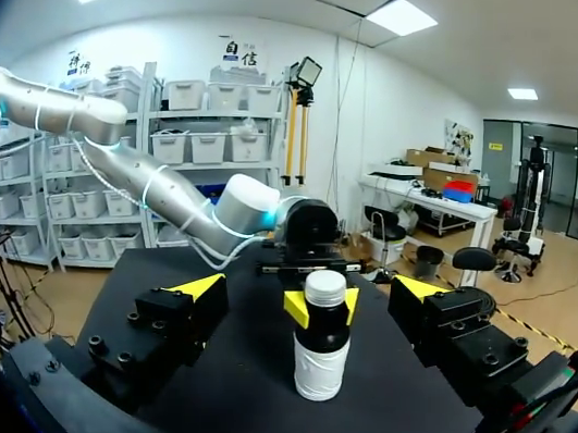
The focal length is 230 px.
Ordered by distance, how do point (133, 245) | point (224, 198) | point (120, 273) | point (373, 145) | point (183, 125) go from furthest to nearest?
1. point (373, 145)
2. point (183, 125)
3. point (133, 245)
4. point (120, 273)
5. point (224, 198)

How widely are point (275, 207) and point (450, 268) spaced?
2251 millimetres

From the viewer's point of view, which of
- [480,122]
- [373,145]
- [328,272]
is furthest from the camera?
[480,122]

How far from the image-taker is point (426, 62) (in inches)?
88.27

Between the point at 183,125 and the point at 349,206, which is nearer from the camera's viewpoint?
the point at 183,125

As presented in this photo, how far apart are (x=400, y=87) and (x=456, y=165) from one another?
132.2 centimetres

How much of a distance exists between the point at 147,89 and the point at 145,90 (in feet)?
0.061

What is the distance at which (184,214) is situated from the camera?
1.301 ft

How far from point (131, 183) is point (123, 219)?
142.7 cm

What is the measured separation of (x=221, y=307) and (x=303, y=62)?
1.720 m

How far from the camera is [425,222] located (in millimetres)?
2799

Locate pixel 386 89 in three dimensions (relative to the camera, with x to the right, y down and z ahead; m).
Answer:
(1.239, -1.640, 2.438)

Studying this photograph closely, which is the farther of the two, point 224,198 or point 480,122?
point 480,122

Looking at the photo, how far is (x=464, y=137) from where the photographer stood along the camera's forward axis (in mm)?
3255

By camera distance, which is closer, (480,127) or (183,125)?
(183,125)

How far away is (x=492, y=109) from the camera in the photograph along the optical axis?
123.07 inches

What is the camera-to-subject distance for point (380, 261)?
6.858ft

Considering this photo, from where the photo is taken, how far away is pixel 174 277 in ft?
1.618

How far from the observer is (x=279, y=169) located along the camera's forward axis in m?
1.879

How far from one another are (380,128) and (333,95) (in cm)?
78.0

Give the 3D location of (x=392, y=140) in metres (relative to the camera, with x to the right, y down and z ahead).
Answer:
(1.354, -0.997, 2.689)

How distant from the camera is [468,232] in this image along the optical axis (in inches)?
107.44

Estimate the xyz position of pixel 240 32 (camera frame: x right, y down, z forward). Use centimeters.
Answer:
(-55.3, -183.1, 171.8)
